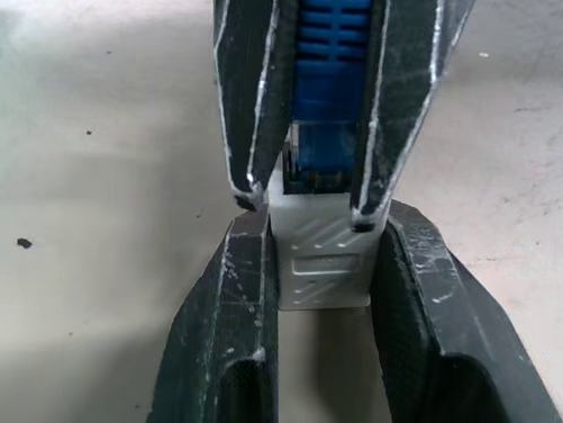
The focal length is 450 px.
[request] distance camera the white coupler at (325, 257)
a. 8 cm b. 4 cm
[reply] a. 8 cm
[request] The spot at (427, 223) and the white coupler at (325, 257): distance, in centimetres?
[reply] 2 cm
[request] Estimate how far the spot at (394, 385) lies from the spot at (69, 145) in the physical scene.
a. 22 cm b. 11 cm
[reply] b. 11 cm
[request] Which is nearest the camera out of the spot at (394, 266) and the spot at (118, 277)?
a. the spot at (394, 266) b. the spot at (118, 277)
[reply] a. the spot at (394, 266)
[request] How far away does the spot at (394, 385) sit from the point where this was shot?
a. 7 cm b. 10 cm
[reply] a. 7 cm
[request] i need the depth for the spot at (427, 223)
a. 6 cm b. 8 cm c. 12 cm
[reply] b. 8 cm
